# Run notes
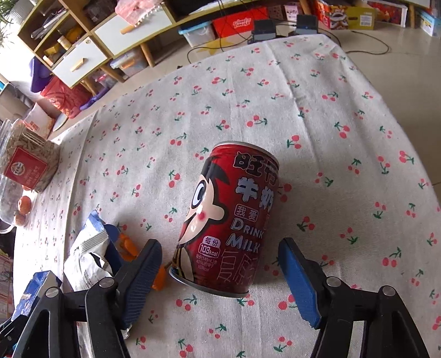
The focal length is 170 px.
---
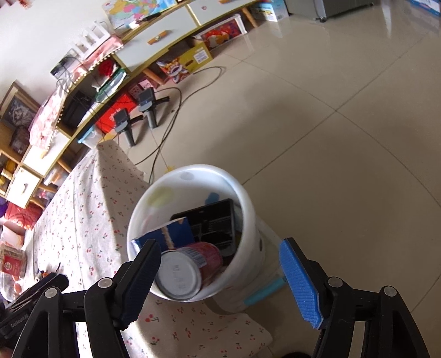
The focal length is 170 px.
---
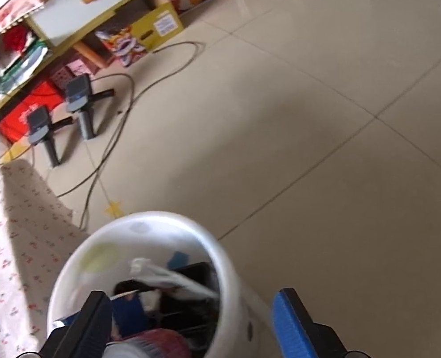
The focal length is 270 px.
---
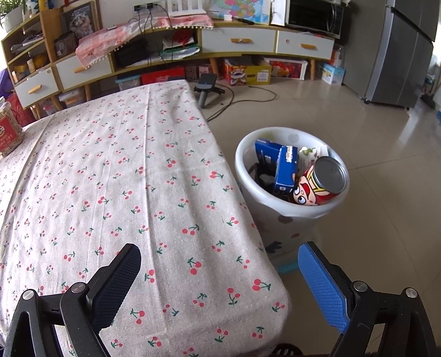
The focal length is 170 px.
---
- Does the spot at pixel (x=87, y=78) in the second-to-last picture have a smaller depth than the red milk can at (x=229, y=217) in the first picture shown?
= No
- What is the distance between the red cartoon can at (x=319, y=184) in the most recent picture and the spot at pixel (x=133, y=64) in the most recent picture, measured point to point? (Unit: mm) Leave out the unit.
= 1199
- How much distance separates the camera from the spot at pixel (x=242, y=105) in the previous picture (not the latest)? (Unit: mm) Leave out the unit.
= 775
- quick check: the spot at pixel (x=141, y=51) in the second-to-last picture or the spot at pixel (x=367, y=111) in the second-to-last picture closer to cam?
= spot at pixel (x=367, y=111) in the second-to-last picture
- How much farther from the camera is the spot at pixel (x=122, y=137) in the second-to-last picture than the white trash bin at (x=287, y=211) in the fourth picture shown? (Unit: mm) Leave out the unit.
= 623
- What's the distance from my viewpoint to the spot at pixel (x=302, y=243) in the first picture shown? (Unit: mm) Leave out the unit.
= 120
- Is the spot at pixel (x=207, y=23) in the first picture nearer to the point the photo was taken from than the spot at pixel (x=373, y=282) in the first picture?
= No
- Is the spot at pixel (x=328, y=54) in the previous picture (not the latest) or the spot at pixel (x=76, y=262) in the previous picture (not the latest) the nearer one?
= spot at pixel (x=76, y=262) in the previous picture (not the latest)
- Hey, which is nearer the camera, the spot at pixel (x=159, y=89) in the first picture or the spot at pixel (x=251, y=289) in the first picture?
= spot at pixel (x=251, y=289) in the first picture
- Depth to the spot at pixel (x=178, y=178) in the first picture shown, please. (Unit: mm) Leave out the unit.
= 173
